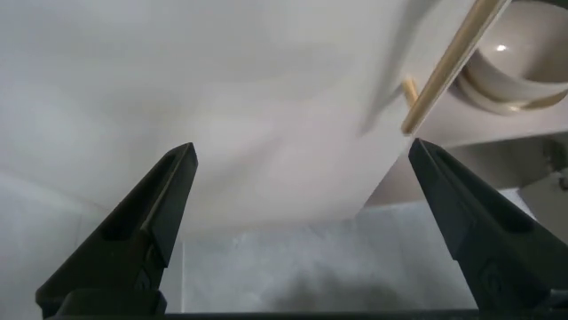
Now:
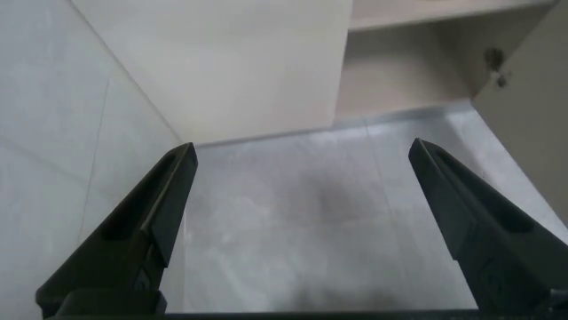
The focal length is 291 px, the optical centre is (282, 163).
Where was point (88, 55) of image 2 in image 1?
[37, 215]
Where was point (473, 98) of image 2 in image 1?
[522, 188]
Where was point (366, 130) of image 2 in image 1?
[391, 213]
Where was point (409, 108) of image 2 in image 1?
hidden
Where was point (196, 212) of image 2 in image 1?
hidden
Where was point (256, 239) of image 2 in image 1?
out of view
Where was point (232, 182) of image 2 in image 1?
[235, 282]
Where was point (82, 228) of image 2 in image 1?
out of view
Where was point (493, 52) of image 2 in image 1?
[558, 148]
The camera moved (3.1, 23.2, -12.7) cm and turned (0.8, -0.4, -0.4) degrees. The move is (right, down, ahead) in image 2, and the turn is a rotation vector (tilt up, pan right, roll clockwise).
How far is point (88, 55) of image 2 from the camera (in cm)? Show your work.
In image 1: (37, 215)
Lens distortion: small
Corrected for the turn = (37, 215) rotated by (-0.8, 0.4, 0.4) degrees = (39, 217)
Parallax in y = 217 - 55 = 162 px
Pixels from centre = 217 - 163 = 54 px
Depth = (focal length * move down - pixels from centre * move ahead) / parallax = (291 * 23.2 - 54 * (-12.7)) / 162 = (6751.2 - (-685.8)) / 162 = 7437 / 162 = 45.9 cm
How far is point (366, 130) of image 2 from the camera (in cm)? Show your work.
In image 1: (391, 213)
Lens distortion: small
Corrected for the turn = (391, 213) rotated by (-0.8, 0.4, 0.4) degrees = (393, 218)
Parallax in y = 218 - 130 = 88 px
Pixels from centre = 218 - 163 = 55 px
Depth = (focal length * move down - pixels from centre * move ahead) / parallax = (291 * 23.2 - 55 * (-12.7)) / 88 = (6751.2 - (-698.5)) / 88 = 7449.7 / 88 = 84.7 cm
